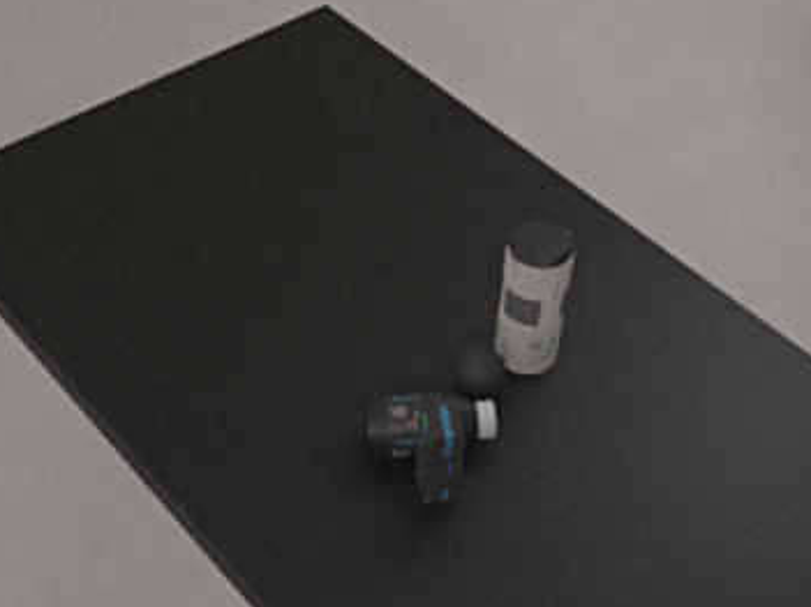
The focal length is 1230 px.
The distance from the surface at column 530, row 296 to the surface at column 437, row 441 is 15.1 cm.
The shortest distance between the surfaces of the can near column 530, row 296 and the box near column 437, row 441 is 11.5 cm.
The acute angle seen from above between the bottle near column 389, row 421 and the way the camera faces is 83°.
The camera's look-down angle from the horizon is 46°.
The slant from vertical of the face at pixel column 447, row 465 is 0°.
